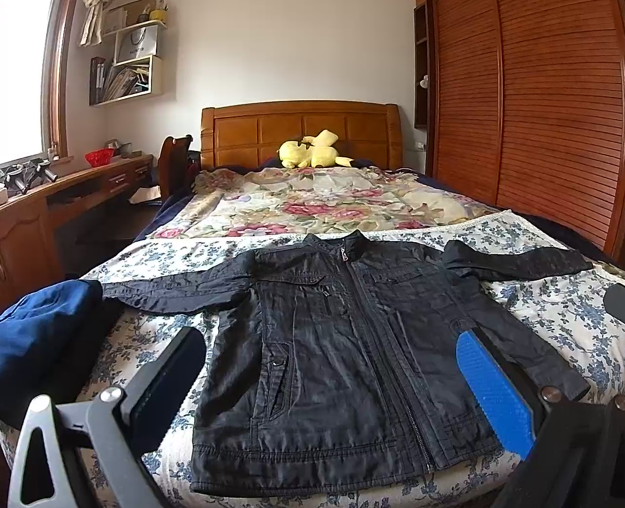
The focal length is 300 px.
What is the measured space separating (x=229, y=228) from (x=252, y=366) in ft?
2.327

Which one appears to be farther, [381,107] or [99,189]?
[381,107]

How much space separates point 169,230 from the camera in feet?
3.416

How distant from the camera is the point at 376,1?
1685mm

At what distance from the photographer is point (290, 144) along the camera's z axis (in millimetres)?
1848

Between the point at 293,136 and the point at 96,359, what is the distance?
1895mm

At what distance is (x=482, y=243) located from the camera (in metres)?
0.796

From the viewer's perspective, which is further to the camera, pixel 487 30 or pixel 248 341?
pixel 487 30

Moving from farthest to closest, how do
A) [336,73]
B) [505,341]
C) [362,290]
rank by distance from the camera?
[336,73] → [362,290] → [505,341]

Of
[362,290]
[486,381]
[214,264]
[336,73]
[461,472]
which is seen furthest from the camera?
[336,73]

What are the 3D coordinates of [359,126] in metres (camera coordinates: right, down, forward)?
(0.332, -0.924, 2.021)

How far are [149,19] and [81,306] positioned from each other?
2.195 meters

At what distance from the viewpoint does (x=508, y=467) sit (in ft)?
0.719

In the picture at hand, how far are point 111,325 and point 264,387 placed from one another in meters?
0.361

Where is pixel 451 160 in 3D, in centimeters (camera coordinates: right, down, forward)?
(83.4, -55.9, 160.1)

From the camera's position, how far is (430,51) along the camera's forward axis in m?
1.518

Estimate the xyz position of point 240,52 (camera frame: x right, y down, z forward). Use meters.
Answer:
(-0.555, -1.460, 1.782)

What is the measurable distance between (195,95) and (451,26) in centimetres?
182.0

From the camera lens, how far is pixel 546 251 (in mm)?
642

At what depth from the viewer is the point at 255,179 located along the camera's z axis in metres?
1.711

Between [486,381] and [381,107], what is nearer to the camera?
[486,381]

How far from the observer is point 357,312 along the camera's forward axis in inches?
21.43

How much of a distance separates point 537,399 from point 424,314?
1.558 ft
